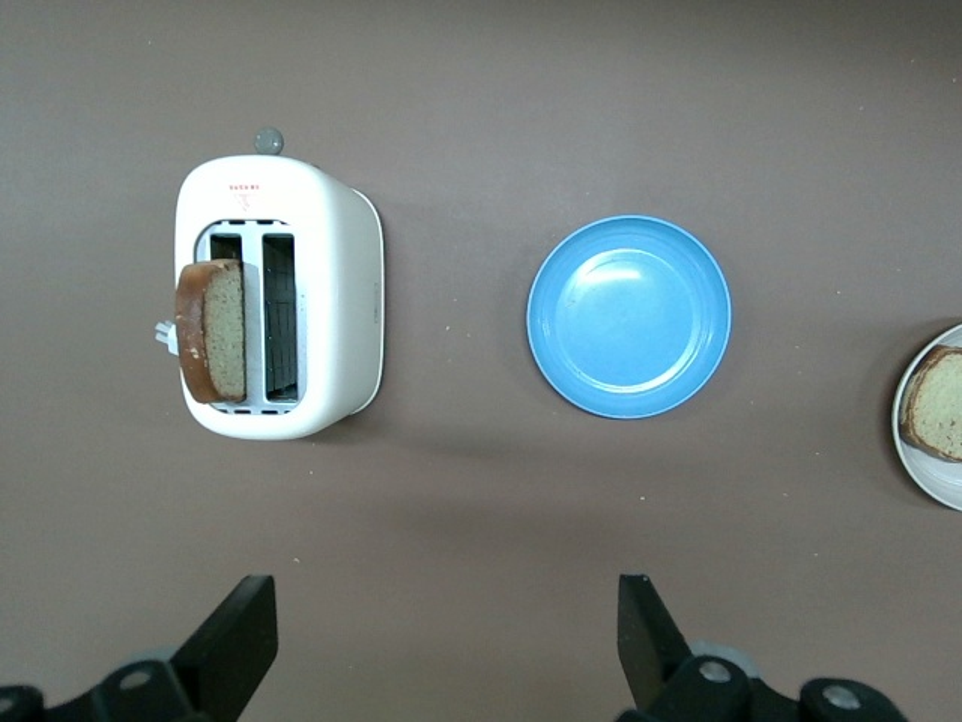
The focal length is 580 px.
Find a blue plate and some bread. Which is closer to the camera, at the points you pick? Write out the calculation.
Blue plate: at (629, 301), depth ~ 58.0 cm
Bread: at (208, 316), depth ~ 39.7 cm
Depths: 39.7 < 58.0
Closer to the camera: bread
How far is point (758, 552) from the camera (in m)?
0.608
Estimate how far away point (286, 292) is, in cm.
48.8
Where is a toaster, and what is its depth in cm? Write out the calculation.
Location: (302, 232)
Opposite edges: (279, 157), (279, 438)
Apparent span = 438 - 157 = 281 px
Actual span ~ 21.5 cm
Distance from the camera = focal length * actual span / apparent span = 580 * 21.5 / 281 = 44.4 cm
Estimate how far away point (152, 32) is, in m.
0.584
